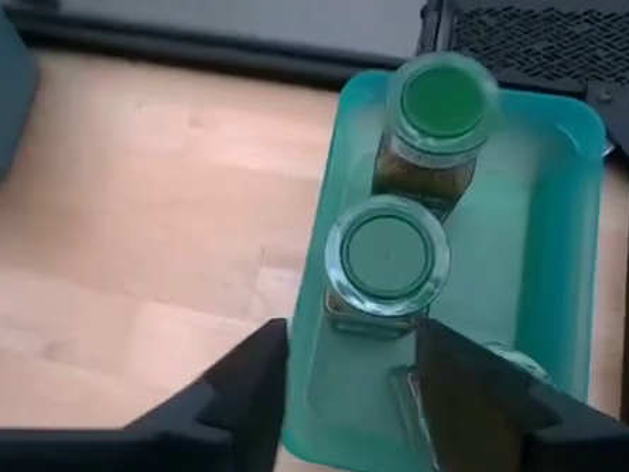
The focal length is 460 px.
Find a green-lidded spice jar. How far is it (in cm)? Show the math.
Position in the image: (444, 91)
Endpoints: (386, 111), (480, 149)
Size in pixels = √((480 − 386)² + (149 − 111)²) = 101 px
Actual size ≈ 3.9 cm
Distance from the camera = focal length × actual size ÷ size in pixels = 460 × 3.9 ÷ 101 = 17.8 cm
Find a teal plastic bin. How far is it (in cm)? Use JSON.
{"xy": [513, 301], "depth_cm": 26.0}
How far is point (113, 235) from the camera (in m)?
0.288
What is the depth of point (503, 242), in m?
0.270
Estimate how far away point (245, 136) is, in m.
0.300
